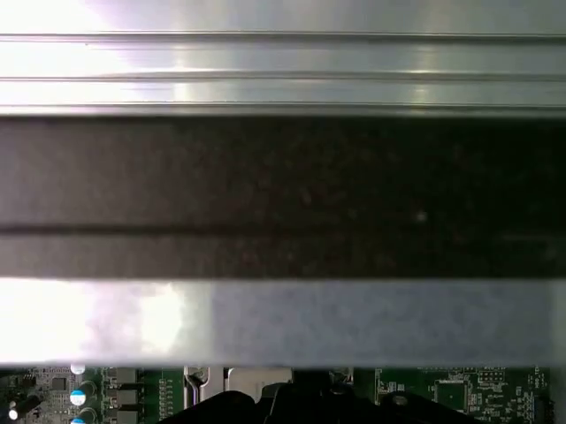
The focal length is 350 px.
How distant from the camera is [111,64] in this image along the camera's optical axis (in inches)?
7.87

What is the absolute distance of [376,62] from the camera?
20.1 centimetres

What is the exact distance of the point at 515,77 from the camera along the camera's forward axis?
199 millimetres

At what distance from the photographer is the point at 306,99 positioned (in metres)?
0.20

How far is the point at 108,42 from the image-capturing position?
200mm

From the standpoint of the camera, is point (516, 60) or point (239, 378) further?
point (516, 60)

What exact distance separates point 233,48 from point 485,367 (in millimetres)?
218

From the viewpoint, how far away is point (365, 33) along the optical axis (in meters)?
0.20

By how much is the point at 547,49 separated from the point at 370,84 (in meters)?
0.10

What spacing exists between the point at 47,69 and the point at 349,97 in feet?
0.57

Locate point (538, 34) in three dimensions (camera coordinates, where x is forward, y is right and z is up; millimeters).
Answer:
(197, 146, 104)

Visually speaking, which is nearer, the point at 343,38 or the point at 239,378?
the point at 239,378

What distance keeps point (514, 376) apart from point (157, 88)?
24.5 cm

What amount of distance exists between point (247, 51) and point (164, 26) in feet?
0.16

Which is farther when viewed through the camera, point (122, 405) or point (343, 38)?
point (343, 38)

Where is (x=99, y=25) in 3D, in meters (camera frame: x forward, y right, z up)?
(0.199, -0.105, 0.110)

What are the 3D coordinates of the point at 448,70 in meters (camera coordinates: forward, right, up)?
(0.200, 0.096, 0.085)

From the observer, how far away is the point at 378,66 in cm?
20.1

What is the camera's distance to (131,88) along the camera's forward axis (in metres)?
0.20

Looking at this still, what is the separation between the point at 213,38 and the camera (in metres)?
0.20

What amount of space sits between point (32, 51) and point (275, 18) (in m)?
0.14
